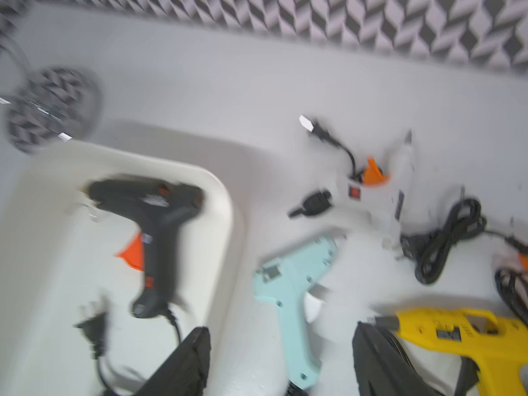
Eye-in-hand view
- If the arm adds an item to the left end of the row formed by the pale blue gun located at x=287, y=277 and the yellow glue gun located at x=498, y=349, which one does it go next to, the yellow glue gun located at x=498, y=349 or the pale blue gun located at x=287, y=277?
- The pale blue gun.
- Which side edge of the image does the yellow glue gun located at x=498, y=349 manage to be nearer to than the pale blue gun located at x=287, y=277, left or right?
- Right.
